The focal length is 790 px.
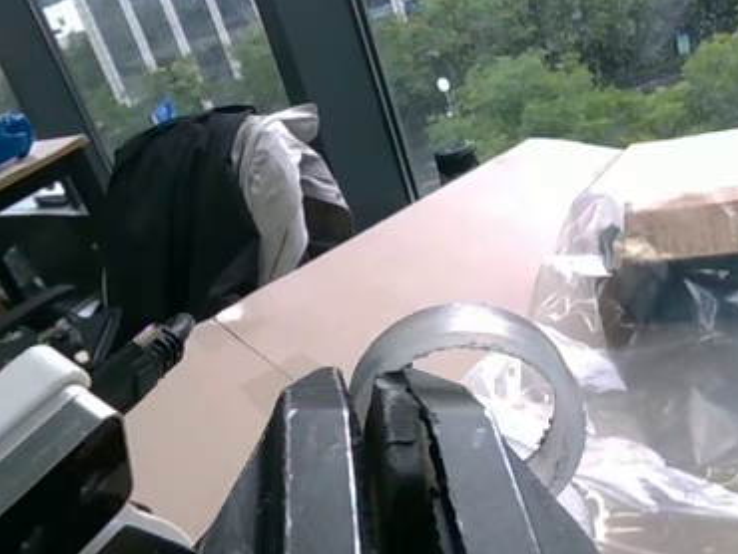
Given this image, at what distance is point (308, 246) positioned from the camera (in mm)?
1069

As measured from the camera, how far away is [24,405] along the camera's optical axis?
0.161 metres

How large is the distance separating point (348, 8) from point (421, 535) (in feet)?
4.230

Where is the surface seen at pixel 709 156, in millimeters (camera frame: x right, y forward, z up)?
(178, 450, 62)

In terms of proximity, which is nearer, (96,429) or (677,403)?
(96,429)

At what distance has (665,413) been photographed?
0.363m

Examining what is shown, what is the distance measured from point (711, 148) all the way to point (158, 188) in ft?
2.473

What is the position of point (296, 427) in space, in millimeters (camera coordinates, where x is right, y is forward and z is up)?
(-7, 75, -14)

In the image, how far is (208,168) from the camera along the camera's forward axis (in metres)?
1.020

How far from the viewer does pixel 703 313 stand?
38.5 centimetres

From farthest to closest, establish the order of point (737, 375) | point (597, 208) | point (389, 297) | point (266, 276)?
point (266, 276) → point (389, 297) → point (597, 208) → point (737, 375)

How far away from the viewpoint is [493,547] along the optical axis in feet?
0.209

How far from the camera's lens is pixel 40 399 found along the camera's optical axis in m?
0.164

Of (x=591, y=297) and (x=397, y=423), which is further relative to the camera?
(x=591, y=297)

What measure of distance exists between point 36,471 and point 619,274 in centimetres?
32.3

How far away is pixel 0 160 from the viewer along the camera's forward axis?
160.4 cm

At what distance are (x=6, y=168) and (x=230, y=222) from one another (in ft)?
2.754

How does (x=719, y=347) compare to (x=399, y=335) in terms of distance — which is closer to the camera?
(x=399, y=335)

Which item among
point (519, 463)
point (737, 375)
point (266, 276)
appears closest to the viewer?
point (519, 463)

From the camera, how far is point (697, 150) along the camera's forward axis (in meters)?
0.462

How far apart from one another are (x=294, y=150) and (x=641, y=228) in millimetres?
629

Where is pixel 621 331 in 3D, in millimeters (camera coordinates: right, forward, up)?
(122, 405, -28)

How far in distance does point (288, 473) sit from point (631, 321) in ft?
1.187
